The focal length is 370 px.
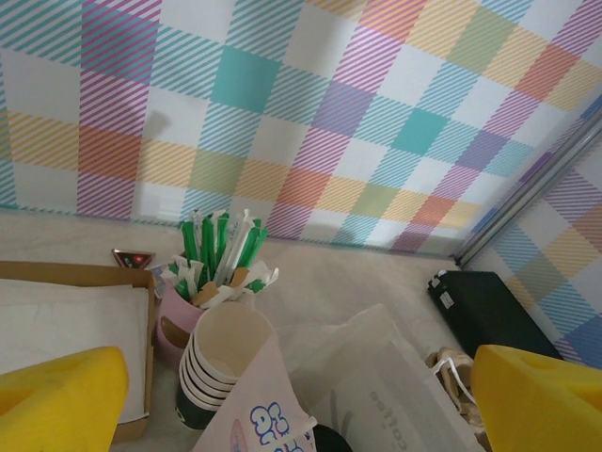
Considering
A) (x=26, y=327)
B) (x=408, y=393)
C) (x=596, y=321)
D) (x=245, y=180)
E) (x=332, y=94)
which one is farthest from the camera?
(x=596, y=321)

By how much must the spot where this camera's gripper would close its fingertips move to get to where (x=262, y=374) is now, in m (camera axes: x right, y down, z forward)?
(-0.025, 0.072, 0.176)

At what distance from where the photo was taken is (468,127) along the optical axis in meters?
0.728

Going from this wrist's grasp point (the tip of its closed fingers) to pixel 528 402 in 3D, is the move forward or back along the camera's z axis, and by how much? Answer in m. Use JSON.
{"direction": "back", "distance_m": 0.020}

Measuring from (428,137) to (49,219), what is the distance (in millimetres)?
698

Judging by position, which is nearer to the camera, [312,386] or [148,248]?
[312,386]

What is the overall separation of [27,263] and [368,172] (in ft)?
1.933

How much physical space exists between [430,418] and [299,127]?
1.590 ft

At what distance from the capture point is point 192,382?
376mm

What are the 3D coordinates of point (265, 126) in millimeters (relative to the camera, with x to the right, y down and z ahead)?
(-50, -169, 622)

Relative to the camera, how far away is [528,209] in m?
0.906

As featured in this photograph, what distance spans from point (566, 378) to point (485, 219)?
1001 millimetres

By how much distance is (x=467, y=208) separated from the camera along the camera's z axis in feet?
2.995

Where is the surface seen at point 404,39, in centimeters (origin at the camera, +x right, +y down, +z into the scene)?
(17.0, -29.2, 57.0)

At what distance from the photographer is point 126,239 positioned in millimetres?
637

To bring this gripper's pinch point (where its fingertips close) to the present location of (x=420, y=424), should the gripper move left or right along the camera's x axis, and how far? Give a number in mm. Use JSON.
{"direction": "right", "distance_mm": 102}

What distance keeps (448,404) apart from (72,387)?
28.3 cm

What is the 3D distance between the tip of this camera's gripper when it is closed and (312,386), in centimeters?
33.3

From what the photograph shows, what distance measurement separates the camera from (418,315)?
0.785 metres

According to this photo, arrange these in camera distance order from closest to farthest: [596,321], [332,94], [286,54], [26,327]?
[26,327] < [286,54] < [332,94] < [596,321]

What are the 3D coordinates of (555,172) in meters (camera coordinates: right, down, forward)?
(0.594, -0.124, 0.836)

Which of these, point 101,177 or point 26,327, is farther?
point 101,177

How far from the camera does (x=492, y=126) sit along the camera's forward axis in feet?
2.430

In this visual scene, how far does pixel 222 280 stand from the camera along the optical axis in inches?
19.00

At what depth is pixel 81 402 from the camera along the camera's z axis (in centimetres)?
7.5

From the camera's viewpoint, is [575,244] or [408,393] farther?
[575,244]

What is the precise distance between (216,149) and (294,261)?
0.905 feet
